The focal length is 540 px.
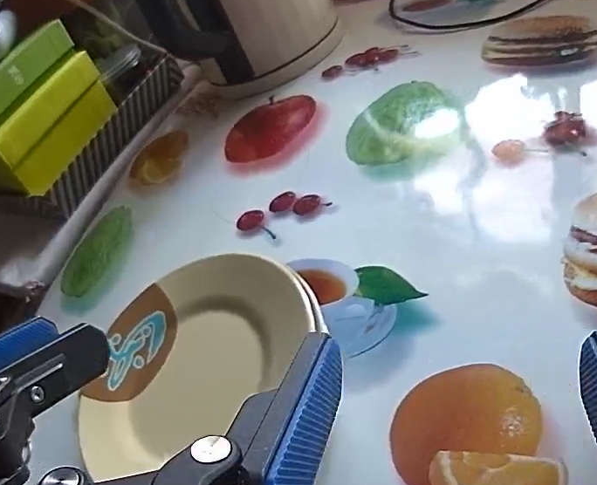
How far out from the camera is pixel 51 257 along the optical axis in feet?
1.600

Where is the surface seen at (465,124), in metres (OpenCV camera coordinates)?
(0.108, -0.078, 0.333)

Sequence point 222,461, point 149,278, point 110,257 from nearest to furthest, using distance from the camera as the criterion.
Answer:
point 222,461
point 149,278
point 110,257

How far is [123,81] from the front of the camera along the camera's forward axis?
23.22 inches

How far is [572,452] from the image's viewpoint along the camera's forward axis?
0.179 meters

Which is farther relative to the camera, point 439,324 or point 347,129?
point 347,129

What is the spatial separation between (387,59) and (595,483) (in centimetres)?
36.5

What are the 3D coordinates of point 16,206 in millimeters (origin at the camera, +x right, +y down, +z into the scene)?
(-338, -34, 569)

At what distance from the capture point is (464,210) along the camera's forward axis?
0.286 metres

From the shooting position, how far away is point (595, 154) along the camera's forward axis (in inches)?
10.50

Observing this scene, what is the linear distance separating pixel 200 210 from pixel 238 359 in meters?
0.166

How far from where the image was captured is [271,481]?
78 millimetres

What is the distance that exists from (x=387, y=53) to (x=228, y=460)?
41.7 cm

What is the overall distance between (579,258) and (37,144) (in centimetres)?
51.3

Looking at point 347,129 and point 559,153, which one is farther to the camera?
point 347,129

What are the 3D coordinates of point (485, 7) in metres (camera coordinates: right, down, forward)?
(0.161, -0.215, 0.432)

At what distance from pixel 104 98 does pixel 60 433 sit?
379mm

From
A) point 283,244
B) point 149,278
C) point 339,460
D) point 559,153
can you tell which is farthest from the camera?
point 149,278

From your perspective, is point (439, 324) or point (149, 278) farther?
point (149, 278)

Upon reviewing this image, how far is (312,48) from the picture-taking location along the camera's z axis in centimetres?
47.1

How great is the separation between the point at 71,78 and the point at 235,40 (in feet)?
0.688

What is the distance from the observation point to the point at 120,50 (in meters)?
0.620

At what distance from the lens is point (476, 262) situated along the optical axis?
0.260 meters
